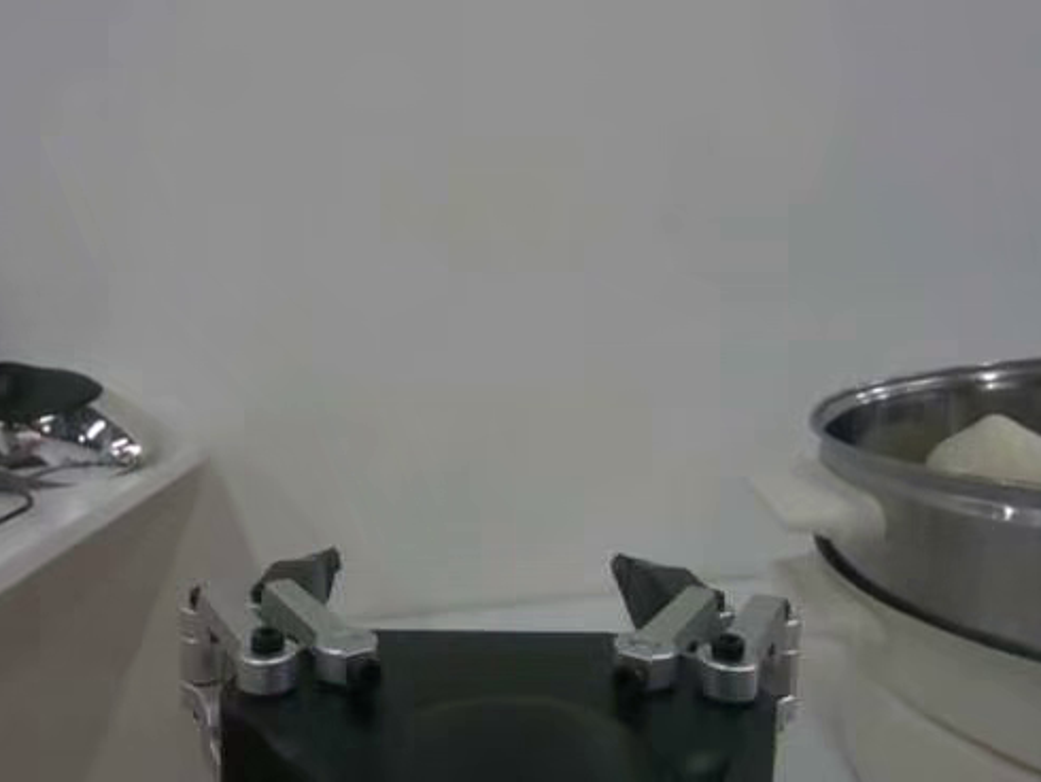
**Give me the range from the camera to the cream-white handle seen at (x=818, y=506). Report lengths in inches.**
14 inches

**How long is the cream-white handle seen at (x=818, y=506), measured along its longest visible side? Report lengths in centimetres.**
7 centimetres

